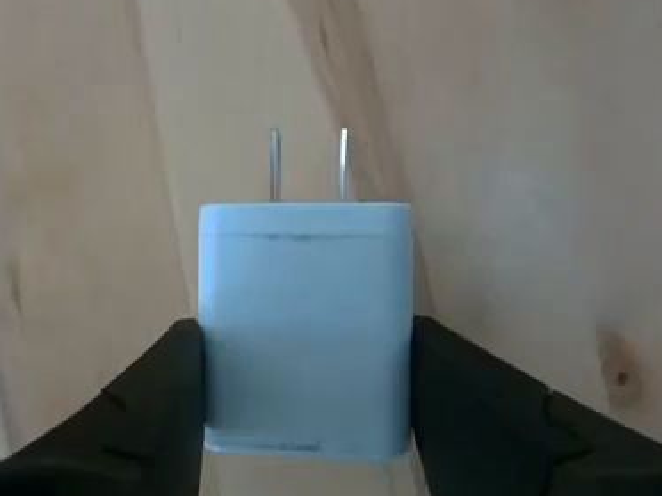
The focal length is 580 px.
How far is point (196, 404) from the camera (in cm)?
8.7
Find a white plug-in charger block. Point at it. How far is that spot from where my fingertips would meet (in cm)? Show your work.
Where the fingertips would meet: pixel (313, 340), depth ≈ 11.0 cm
White plug-in charger block: pixel (303, 262), depth ≈ 9.7 cm
Forward = object depth - fingertip depth = 9.7 - 11.0 = -1.3 cm
Right of the fingertips ≈ -0.3 cm
Down from the fingertips ≈ -1.5 cm
Straight-line distance = √(forward² + right² + down²) = √((-1.3)² + (-0.3)² + (-1.5)²) = 2.0 cm
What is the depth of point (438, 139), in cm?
13.3
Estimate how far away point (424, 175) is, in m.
0.13
